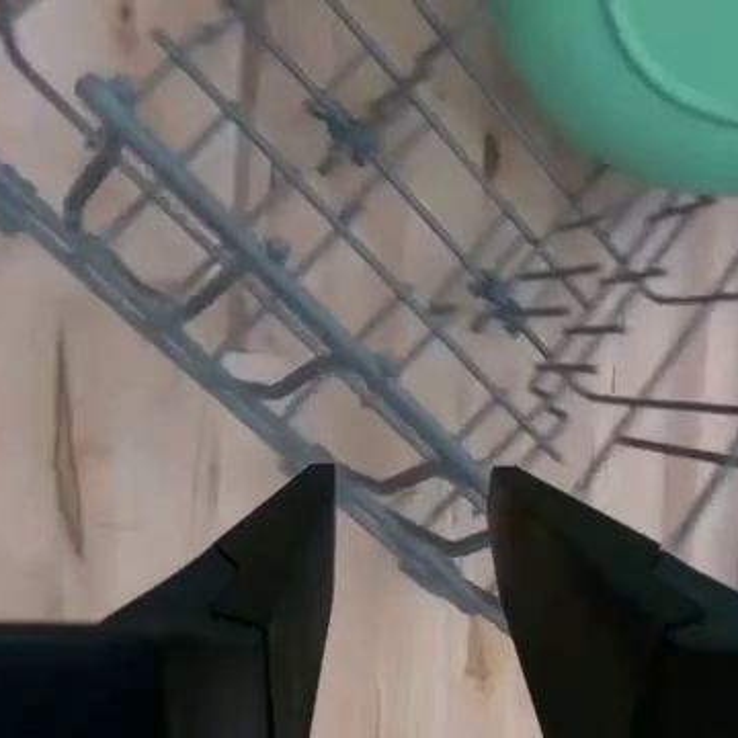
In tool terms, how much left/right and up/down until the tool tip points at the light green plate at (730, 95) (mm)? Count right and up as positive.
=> (139, 67)
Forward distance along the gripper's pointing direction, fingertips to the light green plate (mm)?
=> 188
